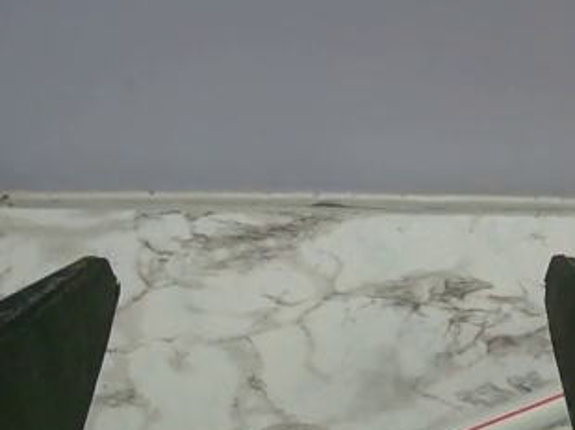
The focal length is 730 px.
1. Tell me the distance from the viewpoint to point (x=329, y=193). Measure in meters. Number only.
0.638
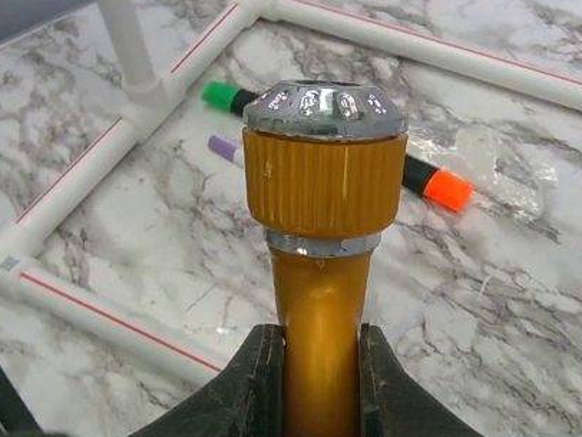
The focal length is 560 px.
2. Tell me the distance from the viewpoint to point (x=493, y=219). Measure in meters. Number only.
0.449
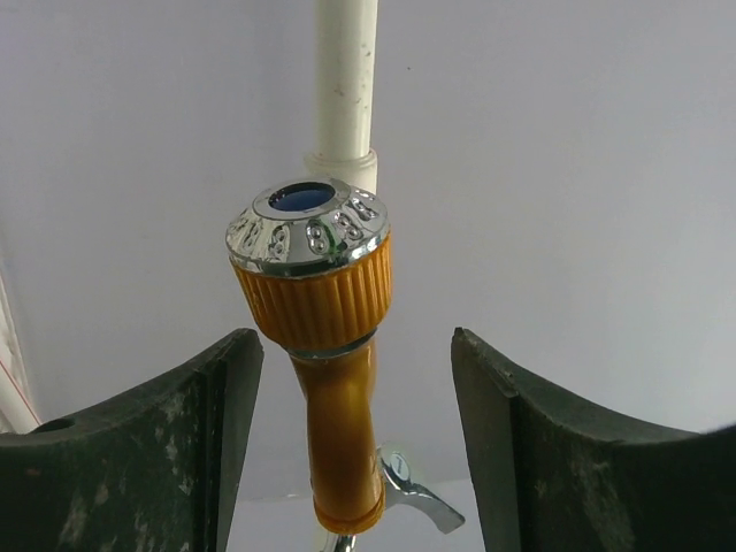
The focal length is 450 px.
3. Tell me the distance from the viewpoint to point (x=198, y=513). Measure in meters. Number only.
0.095
